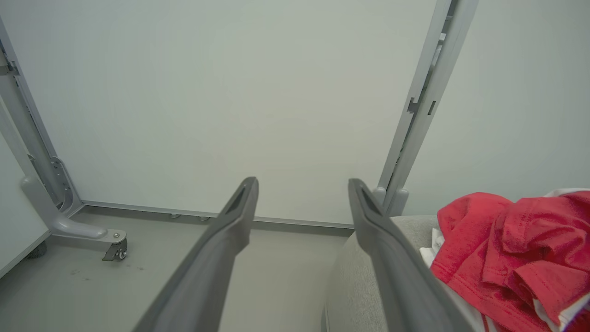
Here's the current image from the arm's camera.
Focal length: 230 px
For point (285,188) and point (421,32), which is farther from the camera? point (285,188)
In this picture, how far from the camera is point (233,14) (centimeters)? 46.0 cm
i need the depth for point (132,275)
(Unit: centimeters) 60.6 cm
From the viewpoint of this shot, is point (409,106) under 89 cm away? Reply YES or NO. YES
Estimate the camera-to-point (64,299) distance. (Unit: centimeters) 52.8 cm
